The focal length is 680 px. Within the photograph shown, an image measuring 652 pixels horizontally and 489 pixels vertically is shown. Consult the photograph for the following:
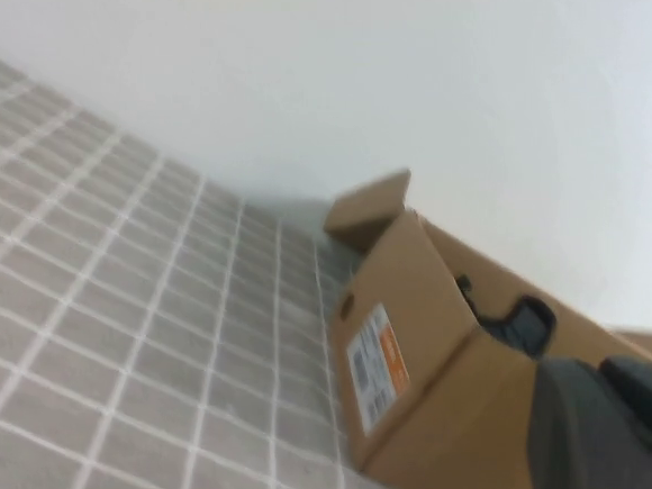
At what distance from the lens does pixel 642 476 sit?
0.071 meters

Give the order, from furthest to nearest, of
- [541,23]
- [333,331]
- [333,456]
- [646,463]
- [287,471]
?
[541,23] > [333,331] > [333,456] > [287,471] > [646,463]

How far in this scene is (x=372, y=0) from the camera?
68.6 centimetres

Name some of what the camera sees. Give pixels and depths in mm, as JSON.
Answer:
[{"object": "box", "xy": [425, 355], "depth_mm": 422}]

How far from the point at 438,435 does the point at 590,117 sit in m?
0.466

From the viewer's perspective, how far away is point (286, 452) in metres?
0.406

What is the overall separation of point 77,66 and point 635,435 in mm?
707

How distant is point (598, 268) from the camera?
82.2cm

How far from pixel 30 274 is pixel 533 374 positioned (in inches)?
12.09

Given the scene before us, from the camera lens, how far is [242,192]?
0.759 metres

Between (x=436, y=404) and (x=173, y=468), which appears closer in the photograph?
(x=173, y=468)

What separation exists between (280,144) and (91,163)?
0.208 meters

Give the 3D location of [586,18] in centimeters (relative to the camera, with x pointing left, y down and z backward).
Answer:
(-26.4, -22.9, -70.6)

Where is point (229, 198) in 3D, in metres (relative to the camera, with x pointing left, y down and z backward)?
(0.104, -0.050, -0.742)

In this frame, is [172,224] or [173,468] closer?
[173,468]

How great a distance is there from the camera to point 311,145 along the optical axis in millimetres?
742

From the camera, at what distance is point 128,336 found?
1.364 ft

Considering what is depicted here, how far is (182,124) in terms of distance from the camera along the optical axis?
2.382ft
